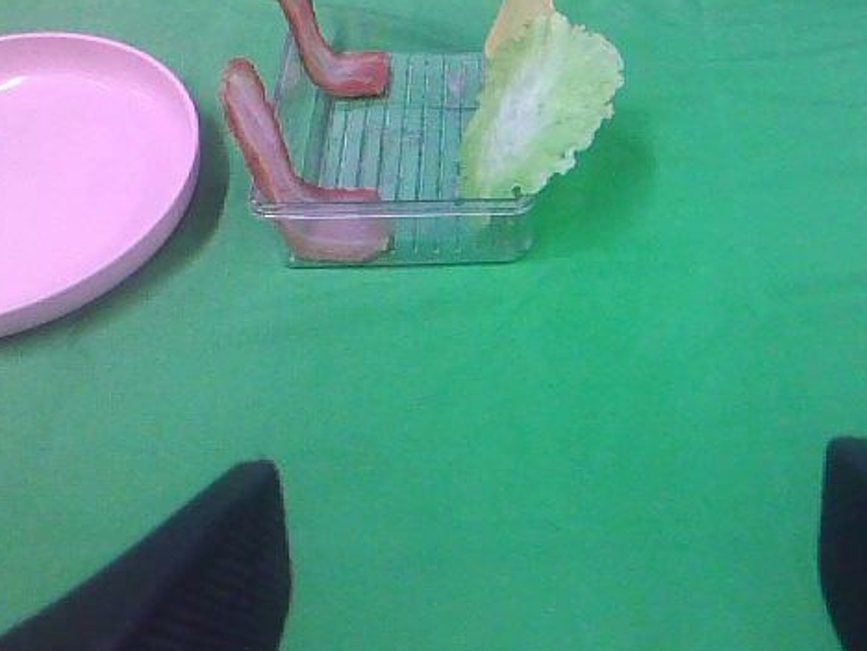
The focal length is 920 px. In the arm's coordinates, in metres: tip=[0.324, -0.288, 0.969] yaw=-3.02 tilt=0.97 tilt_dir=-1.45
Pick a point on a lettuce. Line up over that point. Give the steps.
Lettuce: at (541, 101)
Where the gripper would land: below the image
Gap right in the image ≈ 0.008 m
Gap up in the image ≈ 0.278 m
Image right, in the arm's axes = (cos(yaw), sin(yaw)) = (cos(-3.02), sin(-3.02)) = (-0.993, -0.121)
Image up, in the arm's axes = (-sin(yaw), cos(yaw)) = (0.121, -0.993)
Move = gap right * image right + gap up * image up = 0.008 * (-0.993, -0.121) + 0.278 * (0.121, -0.993) = (0.026, -0.277) m
New position = tip + move = (0.324, -0.288) + (0.026, -0.277) = (0.350, -0.565) m
Distance to move = sqrt(0.026^2 + (-0.277)^2) = 0.278 m
Lined up before moving (within 0.02 m)? 0.278 >= 0.02, so no
